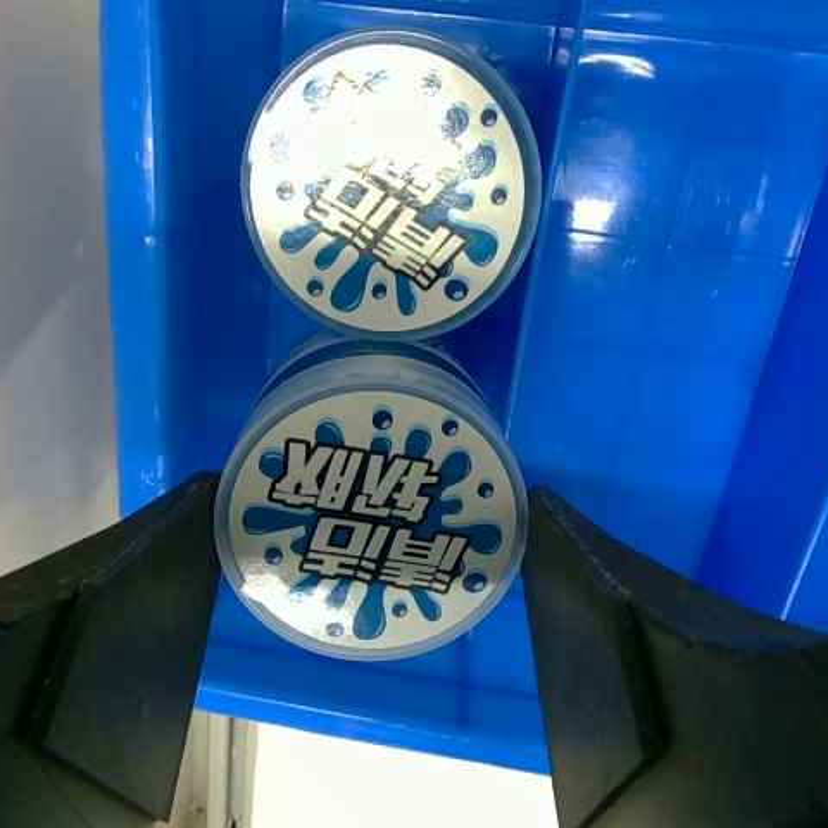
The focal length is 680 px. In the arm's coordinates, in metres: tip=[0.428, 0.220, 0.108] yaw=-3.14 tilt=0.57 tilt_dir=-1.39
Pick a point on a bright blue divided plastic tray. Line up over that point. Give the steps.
Bright blue divided plastic tray: at (713, 361)
Spot straight below the gripper: (372, 495)
Gap right in the picture: about 0.097 m
Gap up in the picture: about 0.013 m
Picture right, in the arm's axes = (cos(yaw), sin(yaw)) = (cos(-3.14), sin(-3.14)) = (-1.000, -0.002)
Picture up, in the arm's axes = (-sin(yaw), cos(yaw)) = (0.002, -1.000)
Move = gap right * picture right + gap up * picture up = 0.097 * (-1.000, -0.002) + 0.013 * (0.002, -1.000) = (-0.097, -0.013) m
Target = tip + move = (0.428, 0.220) + (-0.097, -0.013) = (0.331, 0.207) m
Length of the move = sqrt((-0.097)^2 + (-0.013)^2) = 0.098 m
Lined up already (within 0.02 m)? 0.098 >= 0.02, so no
